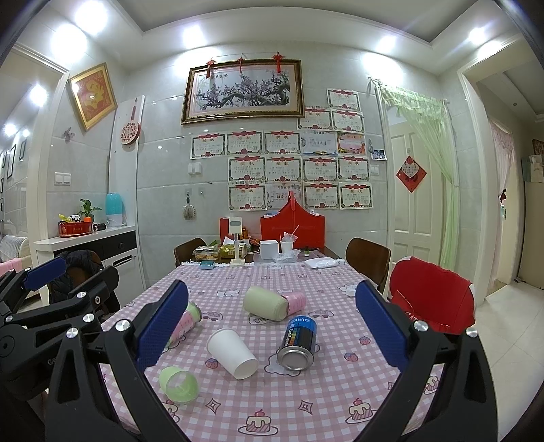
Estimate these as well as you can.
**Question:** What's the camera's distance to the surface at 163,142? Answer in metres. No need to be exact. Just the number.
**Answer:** 1.5

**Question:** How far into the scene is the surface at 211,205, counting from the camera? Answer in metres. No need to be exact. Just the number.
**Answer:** 1.5

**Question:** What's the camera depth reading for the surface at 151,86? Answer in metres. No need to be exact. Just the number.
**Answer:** 1.4

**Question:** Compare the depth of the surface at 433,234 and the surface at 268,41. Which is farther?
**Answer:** surface at 433,234

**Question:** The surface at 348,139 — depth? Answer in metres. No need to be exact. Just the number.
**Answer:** 1.4

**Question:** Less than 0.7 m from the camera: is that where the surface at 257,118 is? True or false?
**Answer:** false

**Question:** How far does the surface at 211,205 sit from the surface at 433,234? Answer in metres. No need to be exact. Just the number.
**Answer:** 2.2

